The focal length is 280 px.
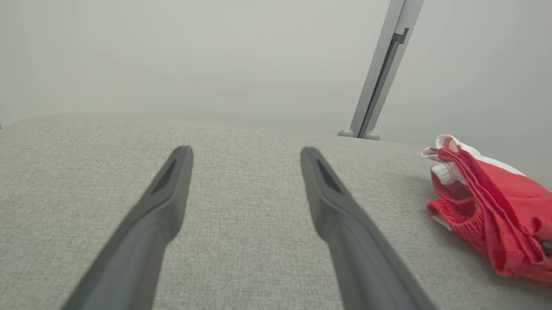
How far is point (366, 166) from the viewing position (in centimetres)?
36.9

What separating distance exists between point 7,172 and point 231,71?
48.6 centimetres

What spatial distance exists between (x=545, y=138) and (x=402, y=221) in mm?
820

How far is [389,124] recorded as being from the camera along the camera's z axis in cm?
77.1

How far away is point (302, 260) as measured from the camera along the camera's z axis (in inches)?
9.14

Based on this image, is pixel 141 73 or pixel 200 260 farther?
pixel 141 73

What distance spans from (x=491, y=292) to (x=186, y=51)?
0.654 metres

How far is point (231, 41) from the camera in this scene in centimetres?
62.8

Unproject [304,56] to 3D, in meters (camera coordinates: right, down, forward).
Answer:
(0.068, -0.232, 0.655)

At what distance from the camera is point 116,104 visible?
2.301ft

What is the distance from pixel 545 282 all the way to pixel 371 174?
0.578ft

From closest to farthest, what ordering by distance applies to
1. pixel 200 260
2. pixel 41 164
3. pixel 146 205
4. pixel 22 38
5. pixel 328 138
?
pixel 146 205, pixel 200 260, pixel 41 164, pixel 328 138, pixel 22 38

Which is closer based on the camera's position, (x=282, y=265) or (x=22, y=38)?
(x=282, y=265)

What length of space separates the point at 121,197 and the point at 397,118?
2.290 ft

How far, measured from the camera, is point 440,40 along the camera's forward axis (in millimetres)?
653

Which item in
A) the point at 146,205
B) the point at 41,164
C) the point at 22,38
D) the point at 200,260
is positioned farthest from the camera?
the point at 22,38

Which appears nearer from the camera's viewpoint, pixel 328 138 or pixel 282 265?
pixel 282 265

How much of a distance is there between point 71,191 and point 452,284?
13.47 inches

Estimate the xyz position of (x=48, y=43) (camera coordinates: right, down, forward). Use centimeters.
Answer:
(-54.0, -26.6, 60.7)

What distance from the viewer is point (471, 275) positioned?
24.5 centimetres

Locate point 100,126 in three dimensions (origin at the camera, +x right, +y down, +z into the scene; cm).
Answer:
(-24.7, -4.0, 37.8)

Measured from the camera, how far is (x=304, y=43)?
63.8 cm

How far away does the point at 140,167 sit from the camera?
30.4 cm
